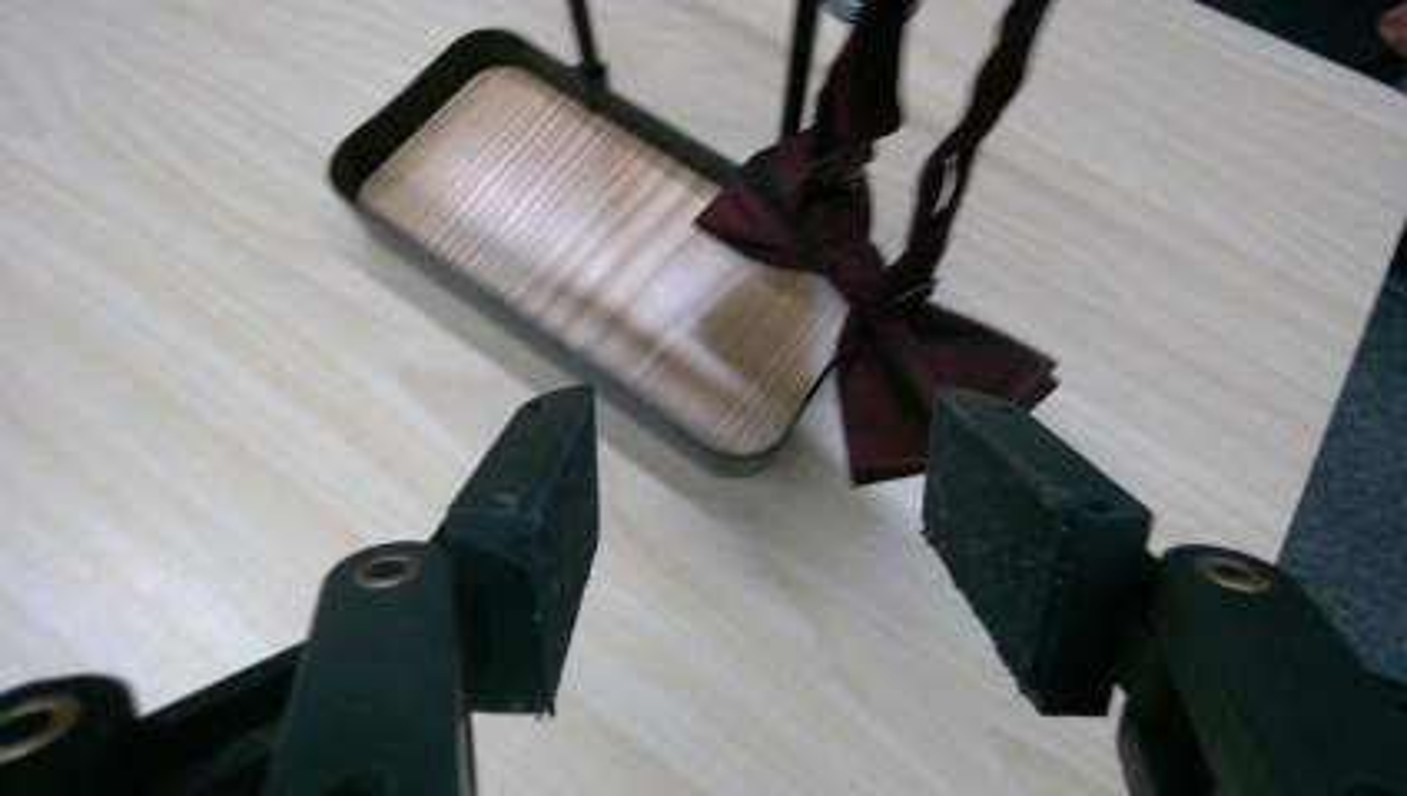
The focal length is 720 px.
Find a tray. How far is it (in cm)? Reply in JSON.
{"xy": [535, 190], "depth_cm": 29.1}
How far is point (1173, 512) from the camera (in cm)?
25.7
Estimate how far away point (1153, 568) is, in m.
0.069
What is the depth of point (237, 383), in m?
0.269
